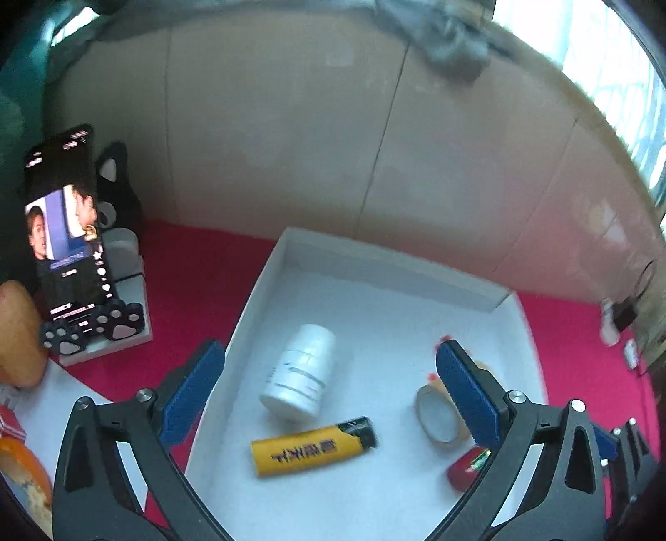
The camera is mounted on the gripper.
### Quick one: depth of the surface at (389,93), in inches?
6.3 inches or so.

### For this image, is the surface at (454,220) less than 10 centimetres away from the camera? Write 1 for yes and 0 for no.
0

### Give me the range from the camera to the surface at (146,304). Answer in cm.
It's about 17.5 centimetres away.

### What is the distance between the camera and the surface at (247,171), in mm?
I'd estimate 209 millimetres.

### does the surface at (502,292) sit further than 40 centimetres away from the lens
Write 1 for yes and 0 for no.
0

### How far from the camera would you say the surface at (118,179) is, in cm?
That's 14.0 centimetres.

